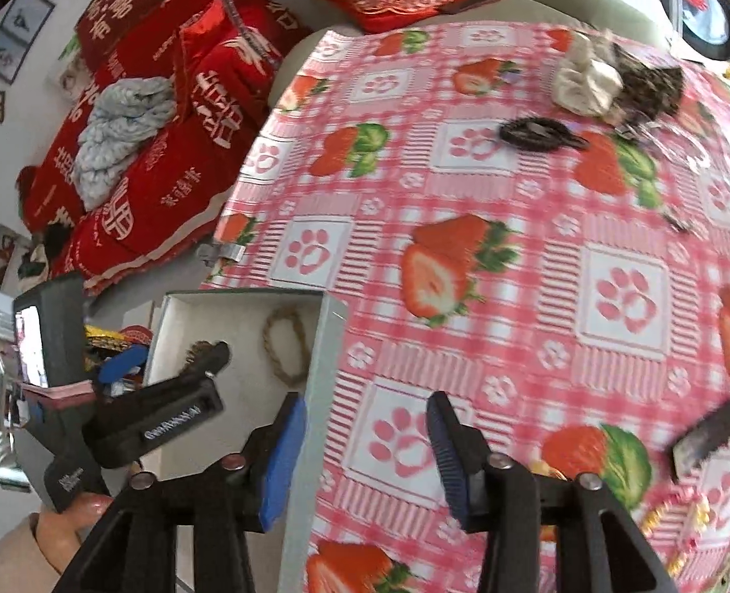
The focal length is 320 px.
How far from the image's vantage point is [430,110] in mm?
287

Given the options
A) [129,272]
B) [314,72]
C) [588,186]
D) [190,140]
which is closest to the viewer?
[588,186]

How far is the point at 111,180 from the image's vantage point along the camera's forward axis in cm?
106.0

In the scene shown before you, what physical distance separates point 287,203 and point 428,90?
203 mm

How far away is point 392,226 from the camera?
9.89 inches

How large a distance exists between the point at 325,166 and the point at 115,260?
1479 mm

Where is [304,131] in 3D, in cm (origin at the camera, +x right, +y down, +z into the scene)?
(-7.5, -20.9, 36.0)

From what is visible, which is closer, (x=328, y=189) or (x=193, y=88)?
(x=328, y=189)

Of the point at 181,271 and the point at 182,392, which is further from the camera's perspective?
the point at 181,271

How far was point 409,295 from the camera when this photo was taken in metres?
0.225

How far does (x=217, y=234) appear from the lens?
34.1 cm

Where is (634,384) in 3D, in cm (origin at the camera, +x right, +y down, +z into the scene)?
(16.7, 5.0, 14.0)

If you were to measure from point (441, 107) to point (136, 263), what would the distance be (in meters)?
1.533

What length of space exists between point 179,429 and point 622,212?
32.6 cm

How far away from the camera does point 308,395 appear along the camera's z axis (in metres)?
0.189

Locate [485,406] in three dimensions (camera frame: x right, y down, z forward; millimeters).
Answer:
(74, 66, 177)

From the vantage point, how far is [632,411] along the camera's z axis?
135mm

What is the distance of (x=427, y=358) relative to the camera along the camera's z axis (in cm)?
20.3

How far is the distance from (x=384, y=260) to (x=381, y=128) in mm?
160

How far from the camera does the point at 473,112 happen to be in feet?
0.863

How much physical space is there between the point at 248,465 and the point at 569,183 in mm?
266

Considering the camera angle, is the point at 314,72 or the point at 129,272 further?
the point at 129,272

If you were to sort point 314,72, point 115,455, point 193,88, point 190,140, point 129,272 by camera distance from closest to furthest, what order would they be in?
point 115,455, point 314,72, point 193,88, point 190,140, point 129,272
